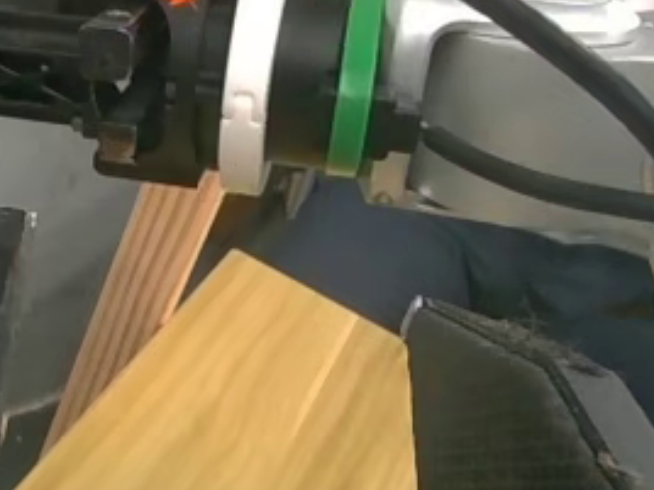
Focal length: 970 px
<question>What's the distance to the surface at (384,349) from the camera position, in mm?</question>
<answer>Approximately 581 mm</answer>
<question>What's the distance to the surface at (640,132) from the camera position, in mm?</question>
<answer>Approximately 207 mm</answer>
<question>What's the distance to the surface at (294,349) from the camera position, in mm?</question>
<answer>Approximately 562 mm</answer>
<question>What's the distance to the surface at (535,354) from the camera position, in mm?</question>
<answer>Approximately 86 mm</answer>
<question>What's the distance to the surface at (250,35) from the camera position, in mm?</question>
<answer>Approximately 221 mm</answer>
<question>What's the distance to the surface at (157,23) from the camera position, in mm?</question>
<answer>Approximately 219 mm</answer>
